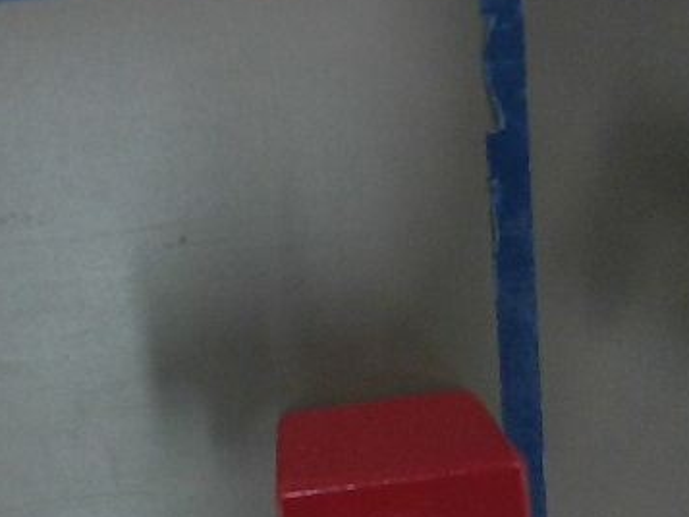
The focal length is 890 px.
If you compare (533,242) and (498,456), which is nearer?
(498,456)

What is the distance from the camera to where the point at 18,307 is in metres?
0.20

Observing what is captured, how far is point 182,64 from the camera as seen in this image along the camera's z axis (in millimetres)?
190

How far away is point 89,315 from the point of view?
7.81 inches

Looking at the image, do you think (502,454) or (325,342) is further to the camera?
(325,342)

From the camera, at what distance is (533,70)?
0.20 meters

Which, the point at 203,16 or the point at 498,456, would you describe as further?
the point at 203,16

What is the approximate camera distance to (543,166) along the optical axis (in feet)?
0.66

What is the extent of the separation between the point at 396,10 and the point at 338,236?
0.05 meters

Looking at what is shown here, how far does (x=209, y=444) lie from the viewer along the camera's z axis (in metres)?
0.21

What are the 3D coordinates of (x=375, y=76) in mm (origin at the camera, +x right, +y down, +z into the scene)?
(6, -39, 194)

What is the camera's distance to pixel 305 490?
0.16m

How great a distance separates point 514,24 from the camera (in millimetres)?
194

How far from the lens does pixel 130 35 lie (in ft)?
0.62

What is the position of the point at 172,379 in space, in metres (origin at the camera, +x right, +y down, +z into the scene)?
(-0.040, 0.028, 0.202)

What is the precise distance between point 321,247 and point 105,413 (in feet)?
0.21

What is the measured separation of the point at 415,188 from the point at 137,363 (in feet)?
0.24

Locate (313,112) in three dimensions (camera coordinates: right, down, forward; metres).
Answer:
(-0.007, -0.031, 0.194)

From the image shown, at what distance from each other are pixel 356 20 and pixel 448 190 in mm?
41

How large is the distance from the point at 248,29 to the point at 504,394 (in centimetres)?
10.0

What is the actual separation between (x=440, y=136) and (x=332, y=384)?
2.39 inches
